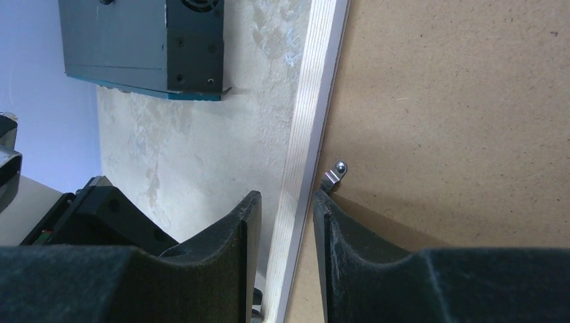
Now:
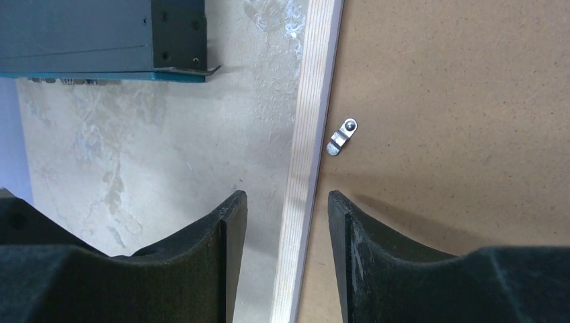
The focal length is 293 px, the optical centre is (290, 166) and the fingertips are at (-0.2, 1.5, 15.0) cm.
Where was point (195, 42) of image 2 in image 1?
[211, 64]
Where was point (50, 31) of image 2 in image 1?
[107, 46]
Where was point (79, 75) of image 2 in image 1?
[124, 87]
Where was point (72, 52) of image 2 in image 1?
[119, 67]
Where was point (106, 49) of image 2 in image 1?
[139, 67]
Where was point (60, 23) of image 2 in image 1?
[113, 40]
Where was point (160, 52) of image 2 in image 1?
[174, 75]
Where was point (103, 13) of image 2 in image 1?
[137, 35]
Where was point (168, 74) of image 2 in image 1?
[182, 94]
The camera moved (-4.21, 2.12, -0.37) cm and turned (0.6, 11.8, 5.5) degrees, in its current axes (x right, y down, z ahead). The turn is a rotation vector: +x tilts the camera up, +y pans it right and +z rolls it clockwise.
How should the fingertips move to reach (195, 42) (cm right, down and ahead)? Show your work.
Match in image 1: (211, 64)
Lens distortion: small
Corrected for the turn = (211, 64) rotated by (-0.6, -11.8, -5.5) degrees = (131, 71)
Parallax in x = 131 - 195 = -64 px
Pixels from centre = 131 - 290 = -159 px
Depth = (focal length · move right - pixels from centre · move ahead) / parallax = (293 · (-4.21) - (-159) · (-0.37)) / (-64) = (-1233.53 - 58.83) / (-64) = -1292.36 / (-64) = 20.2 cm
Right of the camera = (x - centre x) · depth / focal length = (195 - 290) · 20.2 / 293 = -6.5 cm
Down from the camera = (y - centre y) · depth / focal length = (42 - 166) · 20.2 / 293 = -8.5 cm
Offset = (right, down, depth) - fingertips = (-6.5, -8.5, 20.2) - (-0.2, 1.5, 15.0) = (-6.3, -10.0, 5.2) cm
Between the fingers? no
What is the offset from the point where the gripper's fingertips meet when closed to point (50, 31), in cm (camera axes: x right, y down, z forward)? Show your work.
Match in image 1: (107, 46)
Lens distortion: small
Corrected for the turn = (107, 46) rotated by (-0.6, -11.8, -5.5) degrees = (-3, 53)
Parallax in x = -3 - 50 = -53 px
Pixels from centre = -3 - 290 = -293 px
Depth = (focal length · move right - pixels from centre · move ahead) / parallax = (293 · (-4.21) - (-293) · (-0.37)) / (-53) = (-1233.53 - 108.41) / (-53) = -1341.94 / (-53) = 25.3 cm
Right of the camera ≈ -21.0 cm
Down from the camera ≈ -11.9 cm
Offset = (right, down, depth) - fingertips = (-21.0, -11.9, 25.3) - (-0.2, 1.5, 15.0) = (-20.8, -13.4, 10.3) cm
Between the fingers? no
